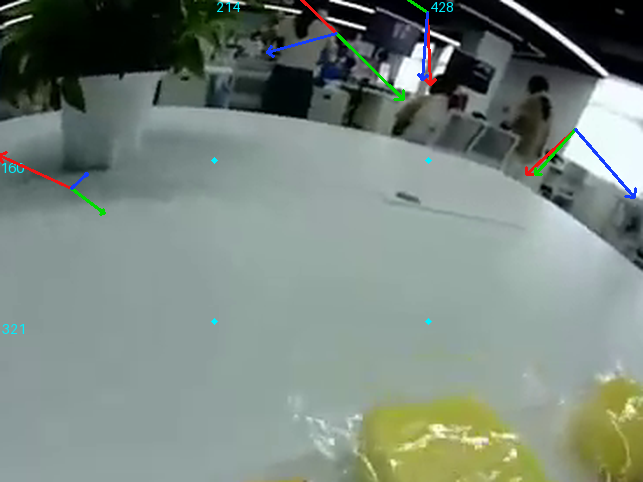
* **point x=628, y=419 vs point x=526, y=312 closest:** Point x=628, y=419.
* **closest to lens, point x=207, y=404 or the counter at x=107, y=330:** Point x=207, y=404.
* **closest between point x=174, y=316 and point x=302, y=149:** Point x=174, y=316.
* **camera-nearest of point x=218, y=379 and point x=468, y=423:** Point x=468, y=423.
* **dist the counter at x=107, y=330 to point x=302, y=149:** 540 mm.
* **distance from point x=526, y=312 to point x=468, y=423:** 240 mm.
